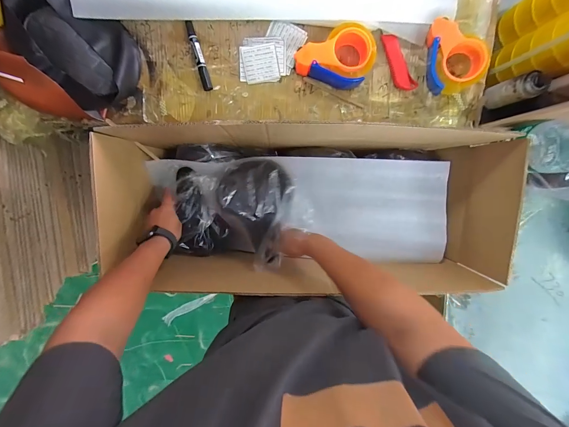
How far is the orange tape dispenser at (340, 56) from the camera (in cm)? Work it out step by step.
Edge pixels: (294, 56), (376, 56)
True span across the view ≈ 17.3 cm
Apparent span = 376 - 294 = 82 px
Focal length ≈ 270 px
Distance = focal length · true span / apparent span = 270 · 17.3 / 82 = 57.0 cm
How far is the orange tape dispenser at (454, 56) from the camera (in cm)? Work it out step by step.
Edge pixels: (447, 18), (447, 94)
True span across the view ≈ 16.2 cm
Apparent span = 94 - 18 = 76 px
Distance = focal length · true span / apparent span = 270 · 16.2 / 76 = 57.6 cm
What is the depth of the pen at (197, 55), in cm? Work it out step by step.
Edge pixels: (188, 20), (209, 91)
True span across the view ≈ 15.9 cm
Apparent span = √((209 - 188)² + (91 - 20)²) = 74 px
Distance = focal length · true span / apparent span = 270 · 15.9 / 74 = 58.0 cm
